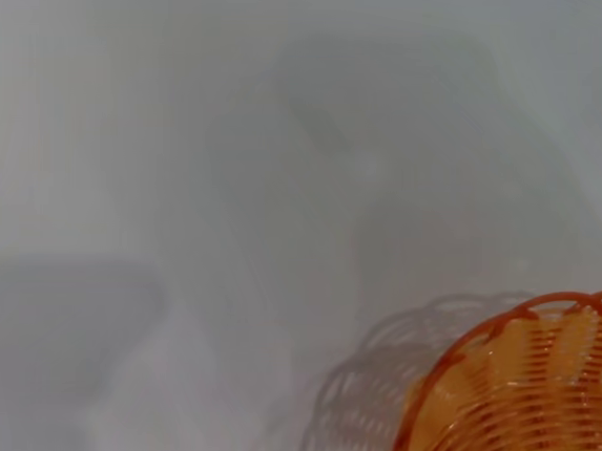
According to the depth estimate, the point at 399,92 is 0.295 metres from the camera.
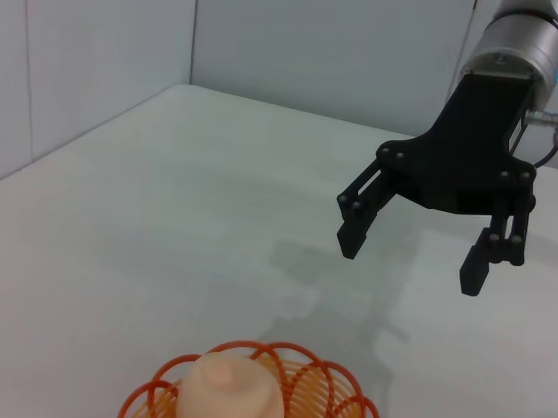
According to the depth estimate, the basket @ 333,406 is 0.343 metres from the camera.
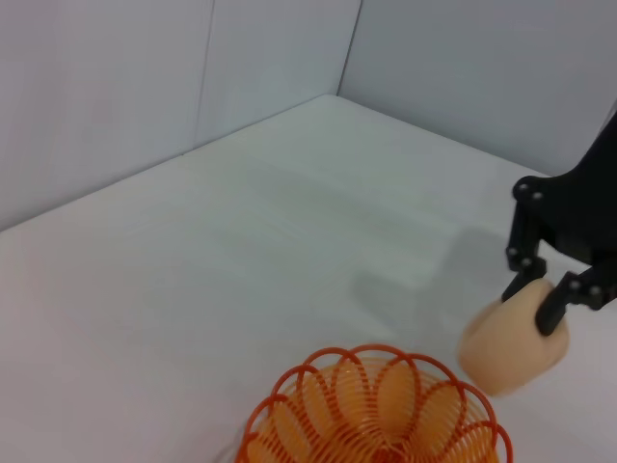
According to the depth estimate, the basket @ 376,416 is 0.346 metres from the camera.
